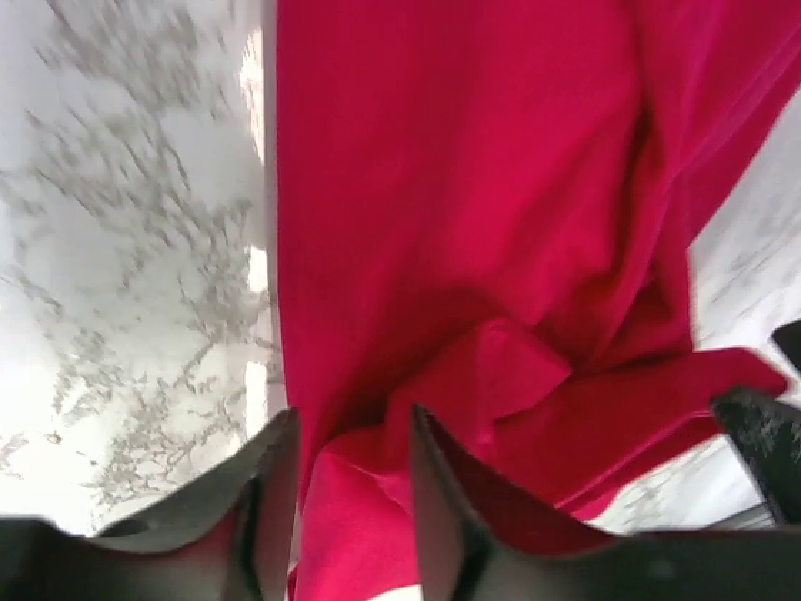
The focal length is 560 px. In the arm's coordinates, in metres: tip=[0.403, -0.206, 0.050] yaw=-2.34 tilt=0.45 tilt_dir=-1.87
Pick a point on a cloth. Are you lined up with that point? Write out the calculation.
Cloth: pixel (503, 170)
Where the gripper would land: (311, 347)
Error right in the image: about 0.062 m
Error up in the image: about 0.045 m
Image right, in the arm's axes = (cos(yaw), sin(yaw)) = (cos(-2.34), sin(-2.34)) = (-0.696, -0.718)
Image up, in the arm's axes = (-sin(yaw), cos(yaw)) = (0.718, -0.696)
Move = error right * image right + error up * image up = 0.062 * (-0.696, -0.718) + 0.045 * (0.718, -0.696) = (-0.011, -0.076) m
Goal = tip + move = (0.403, -0.206) + (-0.011, -0.076) = (0.392, -0.282) m
Length of the move = sqrt((-0.011)^2 + (-0.076)^2) = 0.077 m
Lined up (within 0.02 m)? 0.077 >= 0.02, so no
